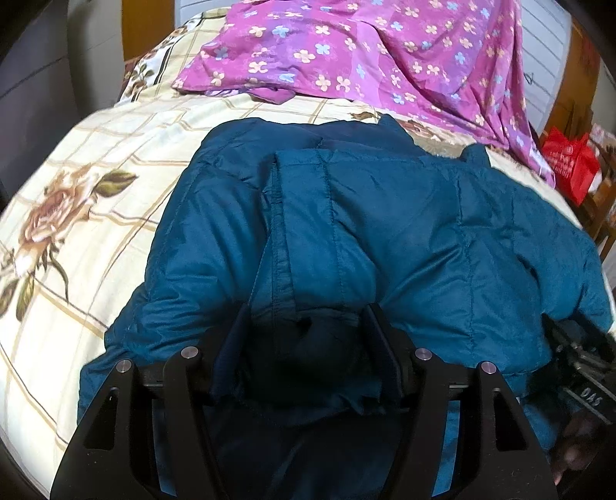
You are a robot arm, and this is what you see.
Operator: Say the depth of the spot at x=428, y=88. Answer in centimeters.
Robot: Its depth is about 55.1 centimeters.
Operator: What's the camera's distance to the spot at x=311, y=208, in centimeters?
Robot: Maybe 11.5 centimeters.
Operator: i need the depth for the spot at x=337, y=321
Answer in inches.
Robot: It's 4.1 inches away.
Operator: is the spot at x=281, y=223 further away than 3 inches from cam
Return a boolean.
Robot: true
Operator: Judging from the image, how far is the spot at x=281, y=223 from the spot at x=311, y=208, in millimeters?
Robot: I'd say 17 millimeters.
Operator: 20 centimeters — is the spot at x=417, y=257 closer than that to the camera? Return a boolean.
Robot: true
